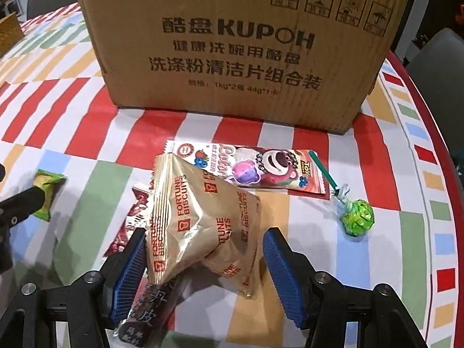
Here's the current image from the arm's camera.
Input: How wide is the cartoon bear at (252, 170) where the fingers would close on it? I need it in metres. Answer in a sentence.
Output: Side to side, the width of the cartoon bear at (252, 170) is about 0.018 m.
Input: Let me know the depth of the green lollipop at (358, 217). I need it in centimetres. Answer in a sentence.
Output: The range from the camera to the green lollipop at (358, 217) is 13.2 cm.
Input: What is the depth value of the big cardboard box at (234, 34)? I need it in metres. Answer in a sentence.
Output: From where the picture was taken, the big cardboard box at (234, 34) is about 0.134 m away.
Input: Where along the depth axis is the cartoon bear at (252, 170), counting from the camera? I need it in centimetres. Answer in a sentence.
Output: Seen from the camera, the cartoon bear at (252, 170) lies at a depth of 16.6 cm.
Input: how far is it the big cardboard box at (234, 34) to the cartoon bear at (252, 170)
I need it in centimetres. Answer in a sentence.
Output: A string stretched from the big cardboard box at (234, 34) to the cartoon bear at (252, 170) would measure 9.6 cm.
